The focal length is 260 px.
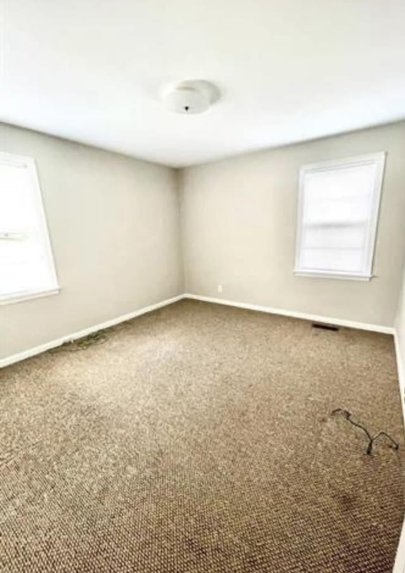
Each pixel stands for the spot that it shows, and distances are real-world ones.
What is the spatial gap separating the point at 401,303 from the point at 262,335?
148cm

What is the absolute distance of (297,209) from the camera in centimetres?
344

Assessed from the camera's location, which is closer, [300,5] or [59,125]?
[300,5]

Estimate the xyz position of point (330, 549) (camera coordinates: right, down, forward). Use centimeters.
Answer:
(53, 110, 108)

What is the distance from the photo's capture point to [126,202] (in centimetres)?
366

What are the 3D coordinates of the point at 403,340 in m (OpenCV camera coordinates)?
(1.80, 0.48, 2.31)

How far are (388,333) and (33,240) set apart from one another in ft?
13.8

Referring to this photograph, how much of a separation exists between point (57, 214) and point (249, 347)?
264 cm

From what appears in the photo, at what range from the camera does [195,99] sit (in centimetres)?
194

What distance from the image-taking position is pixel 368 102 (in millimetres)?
2199

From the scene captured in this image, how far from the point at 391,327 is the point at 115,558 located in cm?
335

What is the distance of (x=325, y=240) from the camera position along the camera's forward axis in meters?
3.33

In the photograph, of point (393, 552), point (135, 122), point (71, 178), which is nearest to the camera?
point (393, 552)

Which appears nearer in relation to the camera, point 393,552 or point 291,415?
point 393,552

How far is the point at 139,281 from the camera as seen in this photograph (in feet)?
13.2

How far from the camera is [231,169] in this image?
12.7ft

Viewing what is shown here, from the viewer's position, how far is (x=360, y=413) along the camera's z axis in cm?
186

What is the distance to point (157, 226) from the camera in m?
4.20

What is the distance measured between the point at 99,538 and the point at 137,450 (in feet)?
1.56

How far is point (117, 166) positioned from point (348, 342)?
3636mm

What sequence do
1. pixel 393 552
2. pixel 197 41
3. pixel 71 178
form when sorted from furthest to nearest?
pixel 71 178
pixel 197 41
pixel 393 552

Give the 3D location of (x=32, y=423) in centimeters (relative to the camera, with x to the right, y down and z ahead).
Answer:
(-124, 99, 188)

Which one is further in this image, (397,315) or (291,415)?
(397,315)
